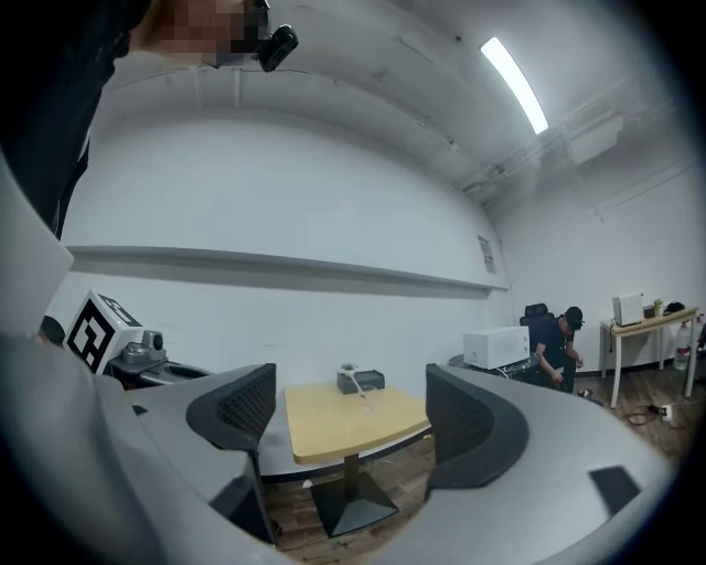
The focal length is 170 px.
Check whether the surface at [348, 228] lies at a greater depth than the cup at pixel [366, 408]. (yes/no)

yes

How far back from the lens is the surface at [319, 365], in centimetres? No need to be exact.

around 96 centimetres

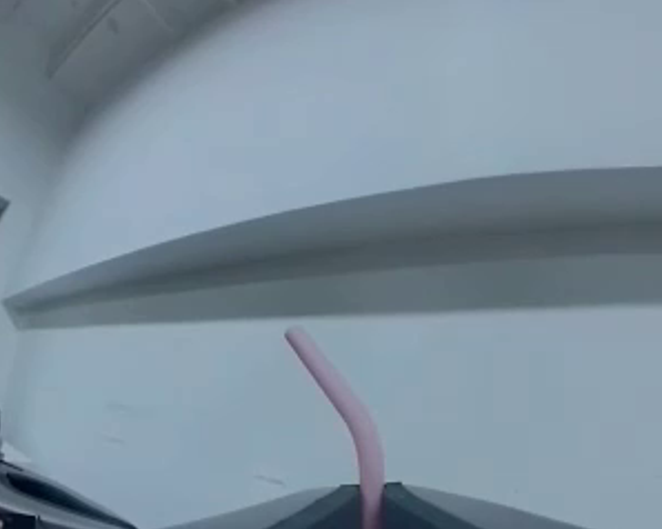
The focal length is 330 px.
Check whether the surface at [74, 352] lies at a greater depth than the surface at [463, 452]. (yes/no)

yes

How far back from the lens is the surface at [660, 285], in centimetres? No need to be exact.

around 39 centimetres

